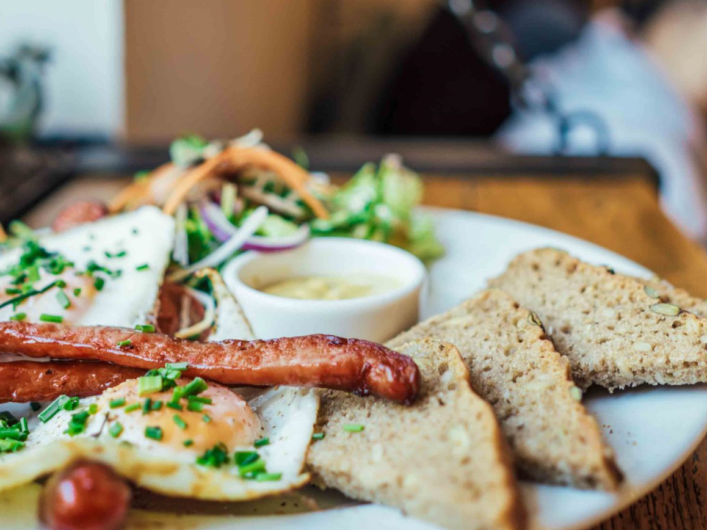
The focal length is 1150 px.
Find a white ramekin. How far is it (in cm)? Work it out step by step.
Pixel: (329, 311)
Edge pixels: (231, 289), (420, 290)
Size in the image = sqrt((420 - 231)^2 + (290 - 289)^2) = 189 px
True size ≈ 7.2 cm
Depth = focal length * true size / size in the image = 1150 * 7.2 / 189 = 43.8 cm
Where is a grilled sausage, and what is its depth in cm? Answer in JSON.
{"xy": [170, 350], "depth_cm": 35.4}
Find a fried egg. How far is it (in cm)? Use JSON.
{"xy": [65, 428], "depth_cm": 33.5}
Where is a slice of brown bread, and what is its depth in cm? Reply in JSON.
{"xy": [629, 323], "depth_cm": 38.1}
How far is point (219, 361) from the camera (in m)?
0.35
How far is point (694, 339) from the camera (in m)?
0.36
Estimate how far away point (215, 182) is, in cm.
50.8
